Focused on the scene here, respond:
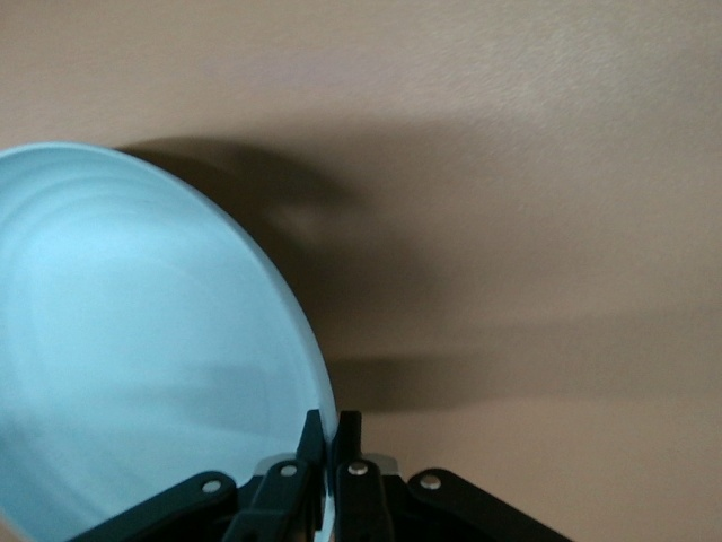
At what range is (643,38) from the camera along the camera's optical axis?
137 millimetres

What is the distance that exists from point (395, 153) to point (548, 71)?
5.7cm

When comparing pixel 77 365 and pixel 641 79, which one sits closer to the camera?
pixel 641 79

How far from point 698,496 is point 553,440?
0.225 ft

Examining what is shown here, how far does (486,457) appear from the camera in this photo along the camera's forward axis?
0.194 meters

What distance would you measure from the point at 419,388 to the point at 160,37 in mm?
166

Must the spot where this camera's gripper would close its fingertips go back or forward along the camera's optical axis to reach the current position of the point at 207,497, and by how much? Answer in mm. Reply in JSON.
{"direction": "back", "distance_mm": 60}

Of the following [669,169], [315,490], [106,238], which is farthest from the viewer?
[106,238]

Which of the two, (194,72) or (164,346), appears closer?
(194,72)

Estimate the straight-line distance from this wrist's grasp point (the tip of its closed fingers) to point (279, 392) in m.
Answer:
0.029

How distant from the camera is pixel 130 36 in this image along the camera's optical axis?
152 millimetres

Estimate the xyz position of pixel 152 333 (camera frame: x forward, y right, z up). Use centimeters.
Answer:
(18.2, -8.8, -2.5)

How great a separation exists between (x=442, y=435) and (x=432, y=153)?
0.395 feet

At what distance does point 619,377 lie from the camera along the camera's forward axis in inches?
6.89

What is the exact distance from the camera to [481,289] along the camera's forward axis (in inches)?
6.66

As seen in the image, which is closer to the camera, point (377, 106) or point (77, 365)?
point (377, 106)

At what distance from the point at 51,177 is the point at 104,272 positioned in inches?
1.60

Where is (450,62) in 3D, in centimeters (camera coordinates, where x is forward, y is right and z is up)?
(14.5, 2.9, 7.0)

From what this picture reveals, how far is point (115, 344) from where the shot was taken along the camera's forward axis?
0.187 m

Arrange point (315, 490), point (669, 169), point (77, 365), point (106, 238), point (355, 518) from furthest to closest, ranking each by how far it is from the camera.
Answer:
point (77, 365) > point (106, 238) > point (669, 169) > point (315, 490) > point (355, 518)

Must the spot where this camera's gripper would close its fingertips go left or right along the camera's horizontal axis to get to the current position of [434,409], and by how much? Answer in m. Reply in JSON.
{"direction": "right", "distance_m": 0.041}

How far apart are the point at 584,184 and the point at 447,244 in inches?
2.05

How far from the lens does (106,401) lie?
19.5cm

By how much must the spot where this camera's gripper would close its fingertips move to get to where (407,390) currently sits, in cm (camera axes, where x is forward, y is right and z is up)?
(2.3, 3.0, 1.0)

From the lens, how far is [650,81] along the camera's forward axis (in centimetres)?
14.1

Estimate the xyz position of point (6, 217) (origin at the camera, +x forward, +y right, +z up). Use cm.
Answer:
(16.7, -13.8, 2.1)

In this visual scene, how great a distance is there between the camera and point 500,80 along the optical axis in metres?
0.145
